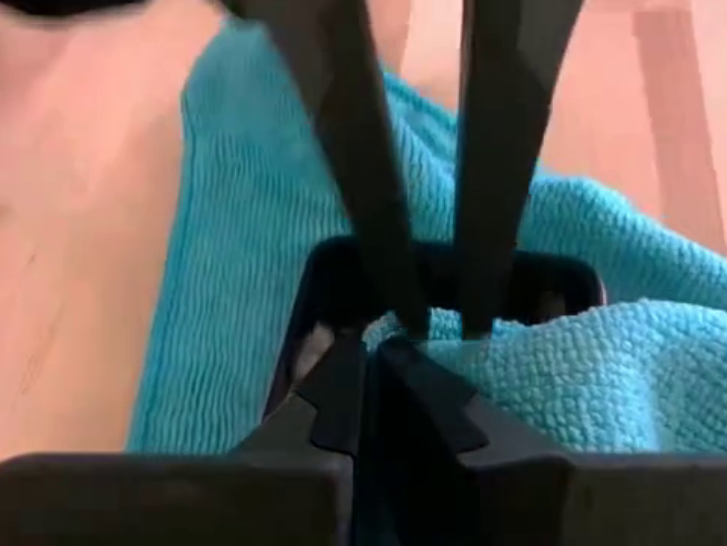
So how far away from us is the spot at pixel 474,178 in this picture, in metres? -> 0.078 metres
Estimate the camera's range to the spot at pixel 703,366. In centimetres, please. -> 9.0 centimetres
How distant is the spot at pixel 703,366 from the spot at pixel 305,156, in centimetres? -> 10.8 centimetres
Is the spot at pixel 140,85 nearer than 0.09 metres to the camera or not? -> no
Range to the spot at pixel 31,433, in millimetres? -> 120 millimetres
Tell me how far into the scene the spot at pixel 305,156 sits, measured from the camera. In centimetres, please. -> 14.6 centimetres
